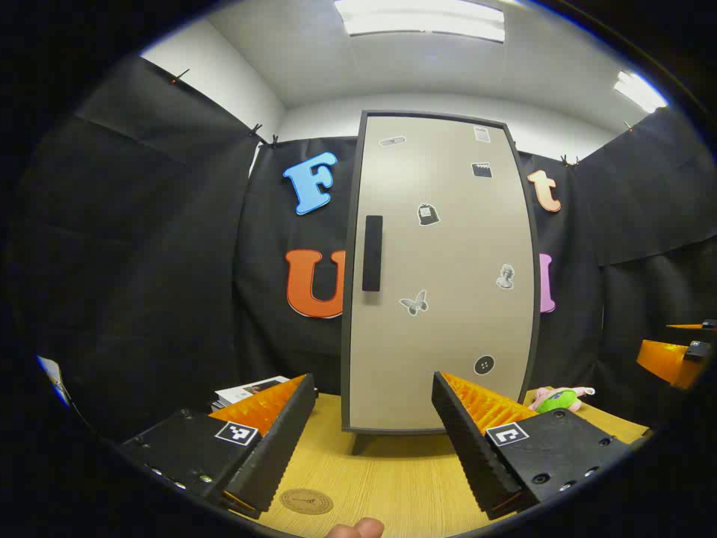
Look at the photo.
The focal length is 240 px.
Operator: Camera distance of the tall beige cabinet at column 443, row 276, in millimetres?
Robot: Roughly 400 millimetres.
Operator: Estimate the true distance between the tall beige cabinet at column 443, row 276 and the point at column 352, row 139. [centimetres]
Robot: Roughly 109.5 centimetres.
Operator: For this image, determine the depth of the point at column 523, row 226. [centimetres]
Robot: Roughly 39.1 centimetres.
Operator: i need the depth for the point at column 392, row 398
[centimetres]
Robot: Roughly 37.9 centimetres.
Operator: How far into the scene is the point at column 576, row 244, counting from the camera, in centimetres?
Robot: Roughly 78.6 centimetres.
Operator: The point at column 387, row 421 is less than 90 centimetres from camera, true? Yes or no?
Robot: Yes.
